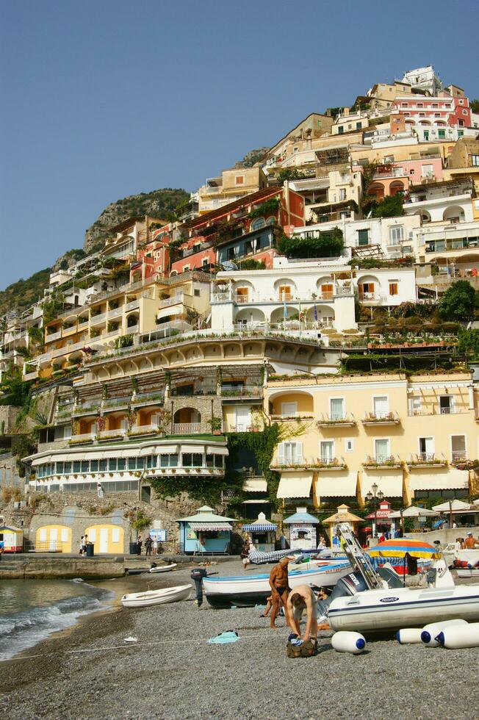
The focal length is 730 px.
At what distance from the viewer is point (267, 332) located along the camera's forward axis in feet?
153

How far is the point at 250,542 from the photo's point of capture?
36.6 meters

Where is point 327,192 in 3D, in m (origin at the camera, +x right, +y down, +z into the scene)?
(8.61, -16.40, 72.06)

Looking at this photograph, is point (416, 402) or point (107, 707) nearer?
point (107, 707)

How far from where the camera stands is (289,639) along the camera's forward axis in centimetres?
1317

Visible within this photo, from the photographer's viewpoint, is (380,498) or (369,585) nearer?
(369,585)

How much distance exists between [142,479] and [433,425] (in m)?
15.8

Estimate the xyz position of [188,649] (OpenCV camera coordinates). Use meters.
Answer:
(-1.06, 5.98, 15.18)

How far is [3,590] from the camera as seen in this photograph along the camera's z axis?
103ft

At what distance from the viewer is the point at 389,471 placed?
3784cm

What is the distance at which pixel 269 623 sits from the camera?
16.6 meters

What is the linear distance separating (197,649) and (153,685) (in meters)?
2.93

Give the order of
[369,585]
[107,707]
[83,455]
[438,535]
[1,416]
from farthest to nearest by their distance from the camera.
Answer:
[1,416] → [83,455] → [438,535] → [369,585] → [107,707]

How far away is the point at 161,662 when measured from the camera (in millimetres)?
14102

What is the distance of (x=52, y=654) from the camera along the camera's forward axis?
1634 centimetres

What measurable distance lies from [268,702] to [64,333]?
63.2 m

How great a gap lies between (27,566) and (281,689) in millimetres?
29131

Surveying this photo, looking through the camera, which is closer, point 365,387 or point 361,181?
point 365,387

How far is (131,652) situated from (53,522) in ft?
92.0

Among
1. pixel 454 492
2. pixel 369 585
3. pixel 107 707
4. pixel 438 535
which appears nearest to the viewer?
pixel 107 707

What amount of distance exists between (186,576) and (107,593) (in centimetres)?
331

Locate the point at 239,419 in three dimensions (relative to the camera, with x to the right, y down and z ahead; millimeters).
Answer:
(21, 3498, 42906)

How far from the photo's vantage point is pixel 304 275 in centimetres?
5478
